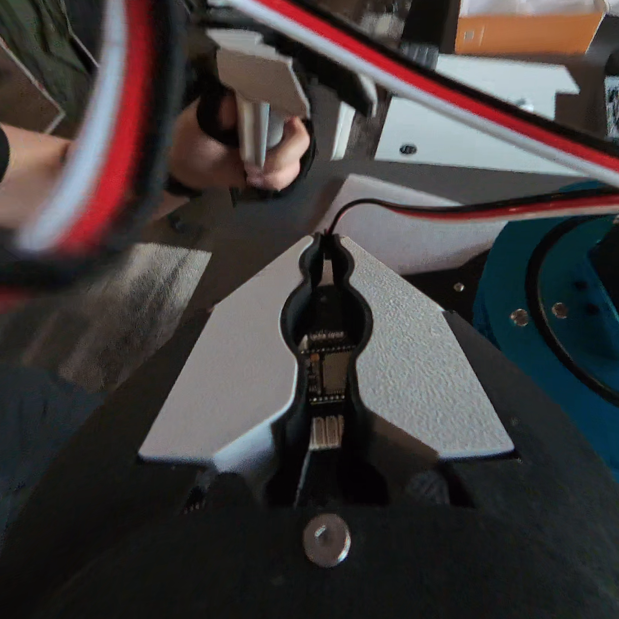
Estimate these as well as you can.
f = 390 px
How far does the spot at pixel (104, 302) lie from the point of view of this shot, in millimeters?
Approx. 1627 mm.
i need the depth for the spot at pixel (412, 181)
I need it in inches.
Approx. 10.8 in.
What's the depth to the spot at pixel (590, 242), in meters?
Approx. 0.145 m.
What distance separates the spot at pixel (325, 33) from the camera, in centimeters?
Approx. 9.0 cm.
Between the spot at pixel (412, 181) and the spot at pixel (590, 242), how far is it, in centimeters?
Approx. 15.2 cm.
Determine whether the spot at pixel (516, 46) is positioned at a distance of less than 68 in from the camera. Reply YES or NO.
YES.
